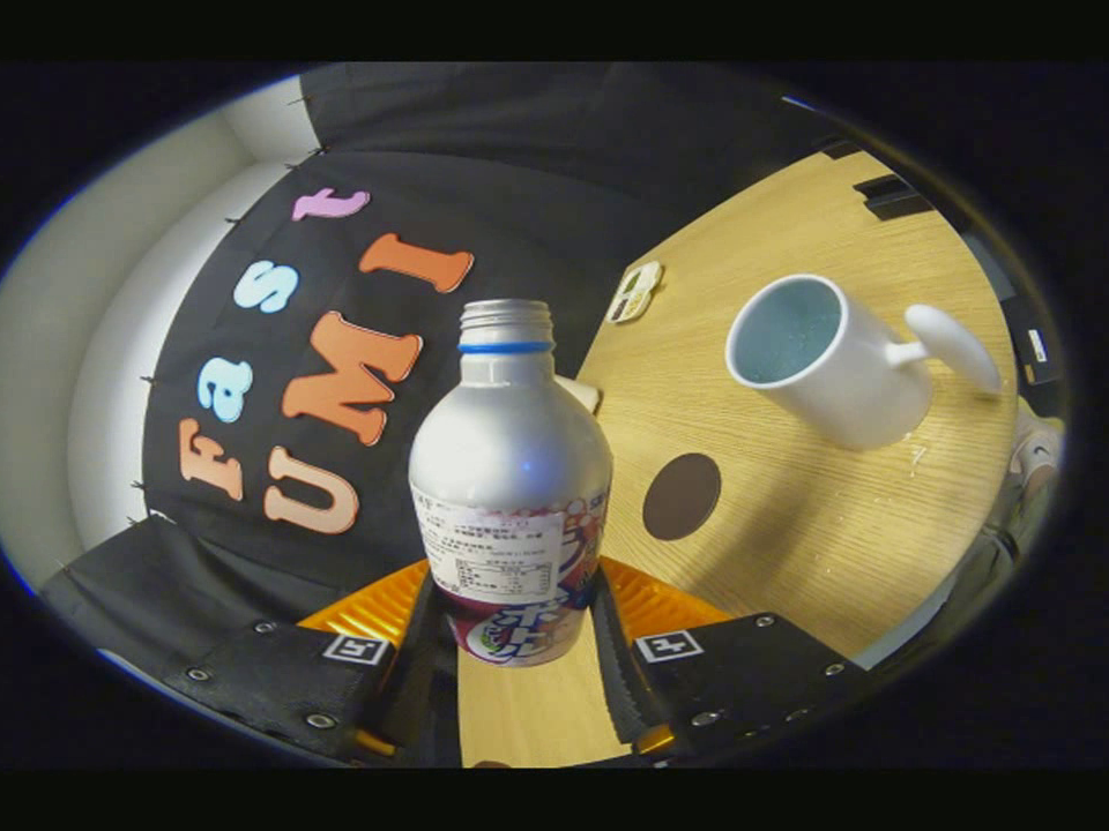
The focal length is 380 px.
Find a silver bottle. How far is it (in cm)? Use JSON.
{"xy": [511, 472], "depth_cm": 9.0}
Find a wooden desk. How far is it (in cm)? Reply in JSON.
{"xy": [794, 530], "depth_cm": 13.9}
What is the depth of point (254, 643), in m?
0.062
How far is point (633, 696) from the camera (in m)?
0.056
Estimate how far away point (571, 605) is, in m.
0.109
